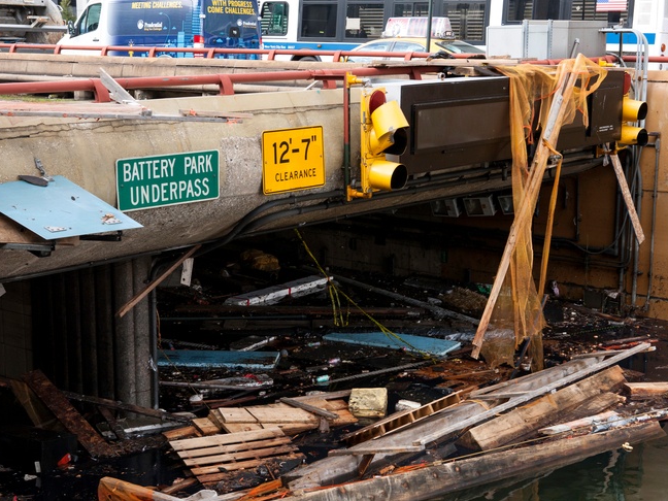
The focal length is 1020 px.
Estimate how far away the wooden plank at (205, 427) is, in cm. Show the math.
Opposite edges: (192, 420), (221, 429)
True size ≈ 32.6 cm
Size in pixels = √((221 - 192)² + (429 - 420)²) = 30 px
Depth = focal length · true size / size in pixels = 1020 · 32.6 / 30 = 1108.4 cm
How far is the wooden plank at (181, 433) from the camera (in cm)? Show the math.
Opposite edges: (163, 435), (198, 429)
True size ≈ 37.2 cm
Size in pixels = √((198 - 163)² + (435 - 429)²) = 36 px
Depth = focal length · true size / size in pixels = 1020 · 37.2 / 36 = 1054.0 cm
